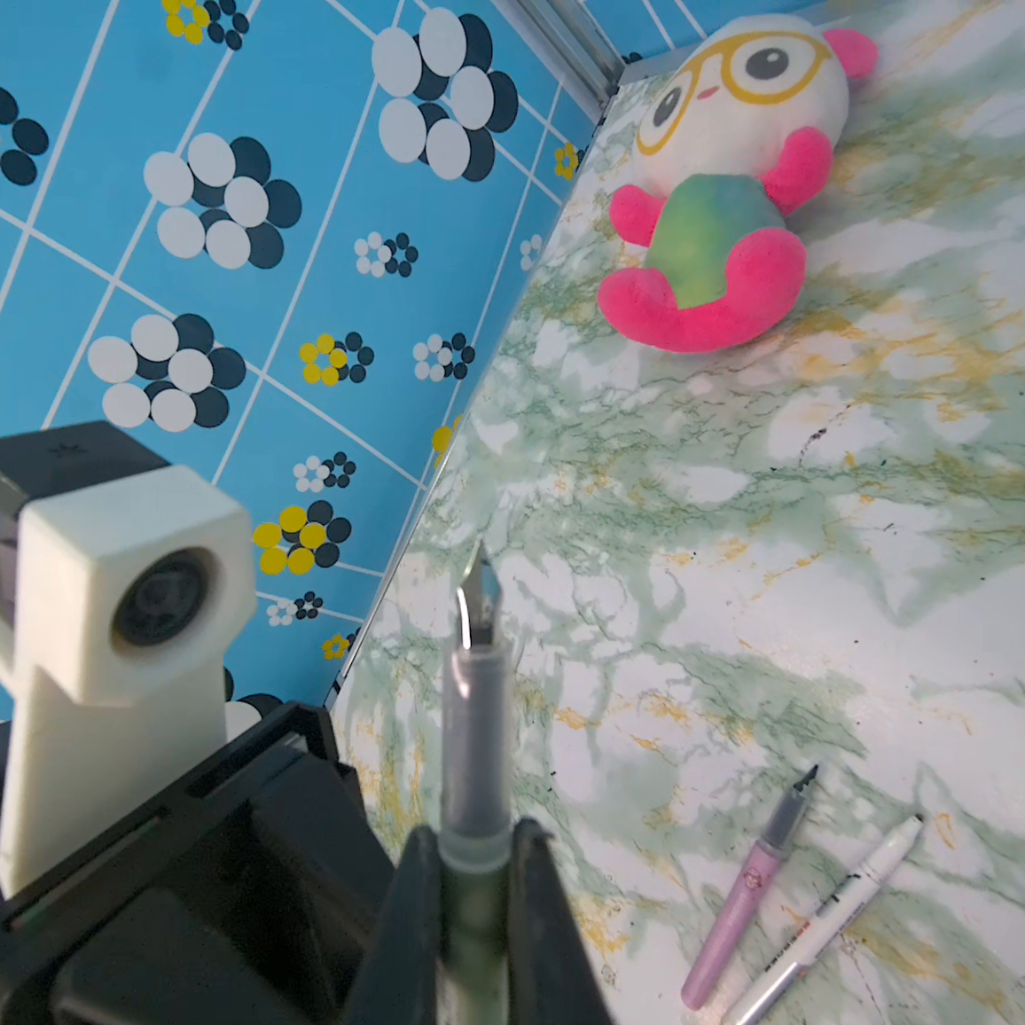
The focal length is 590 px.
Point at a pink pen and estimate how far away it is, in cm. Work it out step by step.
Position in the image: (766, 855)
Edges: (685, 1003), (816, 766)
Size in pixels = sqrt((816 - 685)^2 + (1003 - 766)^2) = 271 px
Actual size: about 12.2 cm
Distance from the camera = focal length * actual size / size in pixels = 590 * 12.2 / 271 = 26.6 cm
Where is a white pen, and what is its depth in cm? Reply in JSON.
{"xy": [861, 884], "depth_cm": 24.3}
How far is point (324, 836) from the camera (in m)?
0.13
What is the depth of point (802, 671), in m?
0.29
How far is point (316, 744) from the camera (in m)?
0.17
